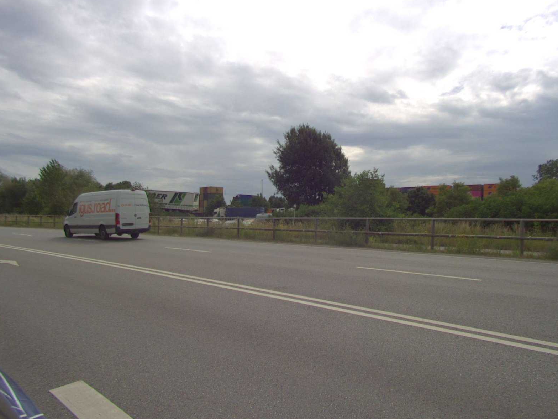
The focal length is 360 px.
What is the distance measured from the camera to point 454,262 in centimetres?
979

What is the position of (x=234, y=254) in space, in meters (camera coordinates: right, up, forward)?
(-1.55, -1.53, 12.52)

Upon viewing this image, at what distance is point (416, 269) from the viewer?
8.57 meters

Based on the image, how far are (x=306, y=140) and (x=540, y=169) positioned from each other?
27.3 meters

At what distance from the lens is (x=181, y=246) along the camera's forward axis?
52.2ft

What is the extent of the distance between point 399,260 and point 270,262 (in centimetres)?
384

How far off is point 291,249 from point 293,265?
4144mm

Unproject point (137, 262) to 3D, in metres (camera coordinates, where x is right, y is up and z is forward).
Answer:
(-4.30, -1.56, 10.95)

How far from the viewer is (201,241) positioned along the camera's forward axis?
18.3 metres

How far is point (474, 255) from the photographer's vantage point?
36.1ft

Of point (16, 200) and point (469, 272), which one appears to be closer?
point (469, 272)

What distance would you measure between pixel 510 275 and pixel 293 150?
37.7 m

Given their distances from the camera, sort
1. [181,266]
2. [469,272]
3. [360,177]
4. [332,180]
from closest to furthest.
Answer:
[469,272] → [181,266] → [360,177] → [332,180]

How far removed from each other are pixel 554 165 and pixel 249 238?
133ft

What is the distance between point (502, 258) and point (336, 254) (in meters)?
4.97

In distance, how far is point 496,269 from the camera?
27.5 ft

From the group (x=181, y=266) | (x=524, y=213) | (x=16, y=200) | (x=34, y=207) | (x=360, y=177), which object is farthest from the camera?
(x=16, y=200)

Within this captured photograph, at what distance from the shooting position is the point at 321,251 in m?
13.1

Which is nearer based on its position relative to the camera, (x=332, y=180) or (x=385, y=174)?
(x=385, y=174)

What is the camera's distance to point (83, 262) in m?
11.0

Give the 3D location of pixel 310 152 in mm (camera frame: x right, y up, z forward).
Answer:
(3915, 6708, 43126)

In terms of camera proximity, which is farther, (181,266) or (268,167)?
(268,167)

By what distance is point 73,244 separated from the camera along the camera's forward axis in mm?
17497
